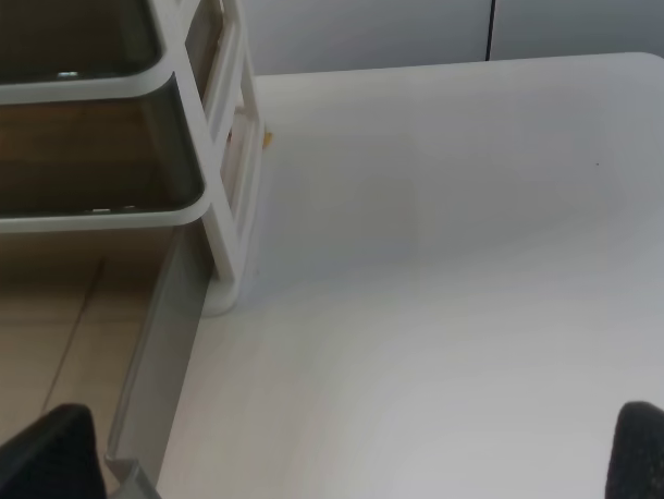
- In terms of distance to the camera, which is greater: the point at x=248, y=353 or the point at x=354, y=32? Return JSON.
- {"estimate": "point at x=354, y=32"}
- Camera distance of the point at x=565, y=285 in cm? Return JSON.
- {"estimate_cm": 47.1}
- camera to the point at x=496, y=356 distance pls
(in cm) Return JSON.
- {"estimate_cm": 43.5}
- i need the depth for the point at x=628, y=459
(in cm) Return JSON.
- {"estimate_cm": 10.8}
